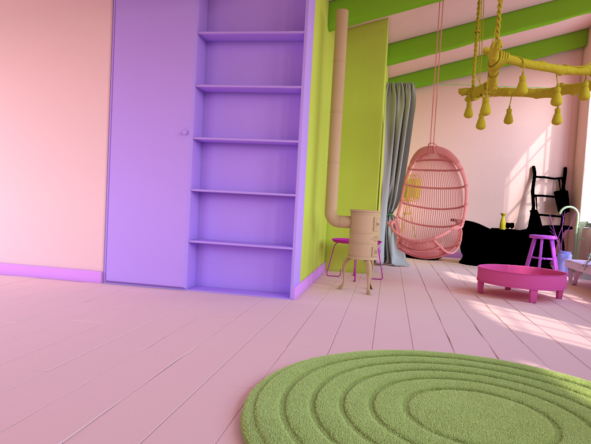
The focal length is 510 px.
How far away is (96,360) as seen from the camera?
8.64 ft

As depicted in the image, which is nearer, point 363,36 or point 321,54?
point 321,54

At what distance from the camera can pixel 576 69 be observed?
4727mm

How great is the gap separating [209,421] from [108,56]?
3904mm

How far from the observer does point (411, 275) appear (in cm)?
667

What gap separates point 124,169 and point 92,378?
2.77 meters

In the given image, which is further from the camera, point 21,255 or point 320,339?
point 21,255

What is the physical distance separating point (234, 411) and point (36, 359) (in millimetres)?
1171

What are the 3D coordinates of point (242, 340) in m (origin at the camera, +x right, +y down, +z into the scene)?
(-0.33, 0.69, 3.15)

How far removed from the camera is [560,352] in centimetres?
327

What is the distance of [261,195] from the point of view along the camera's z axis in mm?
4796

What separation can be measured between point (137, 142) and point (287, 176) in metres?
1.43

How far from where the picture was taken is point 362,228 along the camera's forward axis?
5065 millimetres

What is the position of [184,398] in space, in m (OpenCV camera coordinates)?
(-0.48, 0.73, 2.20)

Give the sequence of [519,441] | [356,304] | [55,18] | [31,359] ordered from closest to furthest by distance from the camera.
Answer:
[519,441], [31,359], [356,304], [55,18]

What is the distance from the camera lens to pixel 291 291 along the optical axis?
4.54 m

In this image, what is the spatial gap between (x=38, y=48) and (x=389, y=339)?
4222mm

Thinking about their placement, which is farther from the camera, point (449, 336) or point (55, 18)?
point (55, 18)

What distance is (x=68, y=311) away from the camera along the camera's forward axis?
12.0ft

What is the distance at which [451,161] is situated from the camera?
595cm

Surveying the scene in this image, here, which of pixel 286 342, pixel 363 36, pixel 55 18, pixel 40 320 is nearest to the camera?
pixel 286 342

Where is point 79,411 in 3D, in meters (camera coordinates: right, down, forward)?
(-0.85, 0.72, 2.01)

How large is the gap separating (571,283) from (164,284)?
5.20 m
